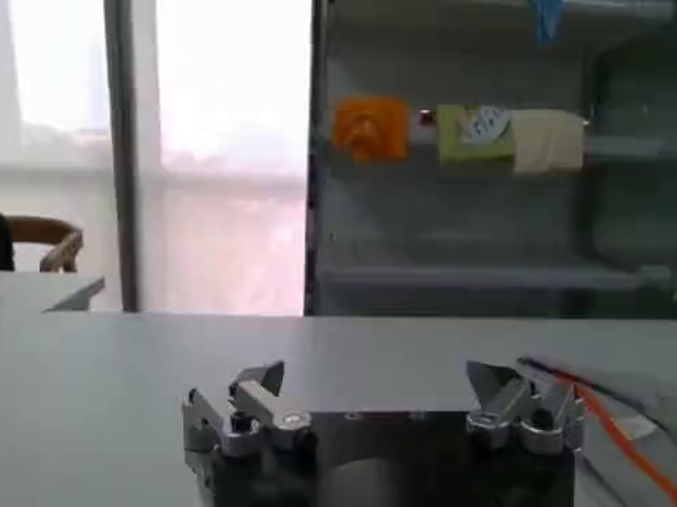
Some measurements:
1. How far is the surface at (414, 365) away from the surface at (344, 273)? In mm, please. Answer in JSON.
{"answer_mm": 662}
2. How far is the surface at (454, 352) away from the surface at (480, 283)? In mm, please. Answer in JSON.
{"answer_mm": 682}
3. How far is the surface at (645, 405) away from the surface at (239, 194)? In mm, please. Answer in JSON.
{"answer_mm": 1462}
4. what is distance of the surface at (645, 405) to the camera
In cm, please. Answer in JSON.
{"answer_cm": 42.5}
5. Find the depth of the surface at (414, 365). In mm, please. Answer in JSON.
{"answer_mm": 494}
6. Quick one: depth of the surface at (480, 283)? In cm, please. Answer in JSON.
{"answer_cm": 117.4}
